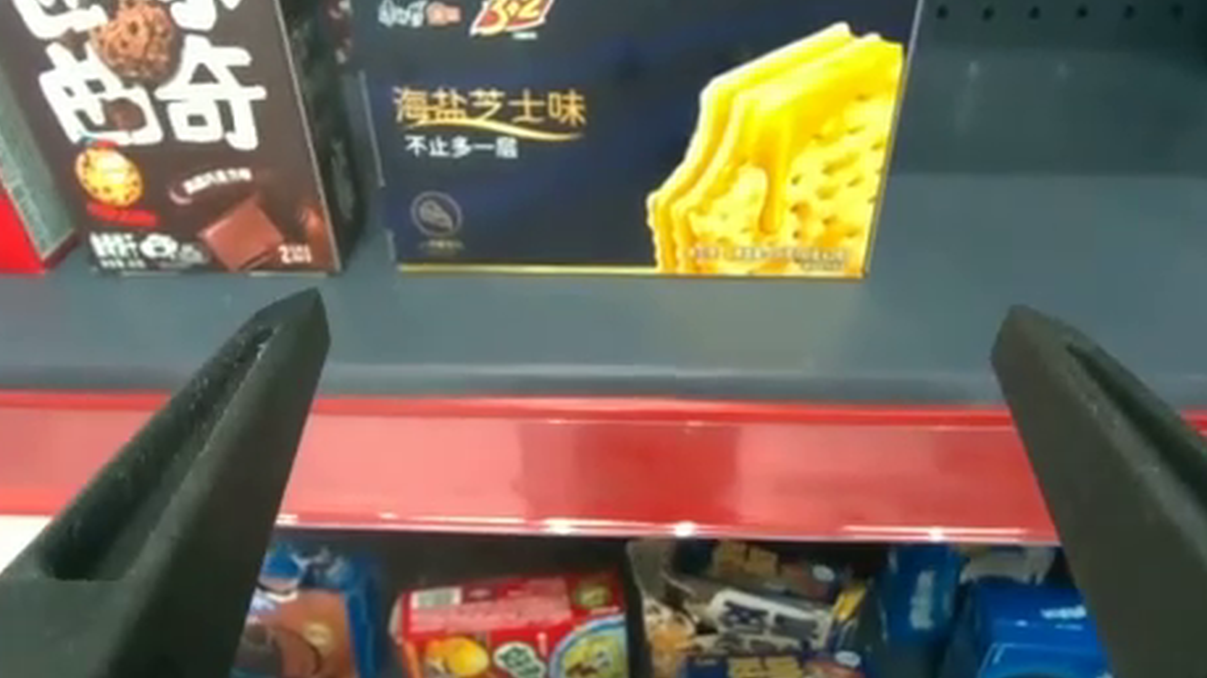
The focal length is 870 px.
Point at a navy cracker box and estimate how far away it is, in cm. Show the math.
Pixel: (635, 74)
Edge pixels: (364, 94), (898, 101)
Size in pixels = sqrt((898 - 364)^2 + (101 - 94)^2) = 534 px
True size ≈ 15.7 cm
Depth = focal length * true size / size in pixels = 870 * 15.7 / 534 = 25.6 cm
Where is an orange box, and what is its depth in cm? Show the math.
Pixel: (514, 642)
Edge pixels: (402, 649), (625, 635)
Size in pixels = sqrt((625 - 402)^2 + (649 - 635)^2) = 223 px
True size ≈ 14.7 cm
Depth = focal length * true size / size in pixels = 870 * 14.7 / 223 = 57.3 cm
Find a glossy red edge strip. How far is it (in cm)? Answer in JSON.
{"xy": [453, 463], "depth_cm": 25.0}
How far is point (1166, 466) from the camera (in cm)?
9.4
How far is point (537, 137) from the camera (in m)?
0.264
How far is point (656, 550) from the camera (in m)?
0.515
